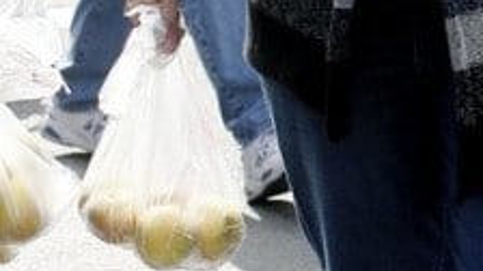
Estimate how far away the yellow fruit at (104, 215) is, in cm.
381.1
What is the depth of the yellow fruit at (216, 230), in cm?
383.0
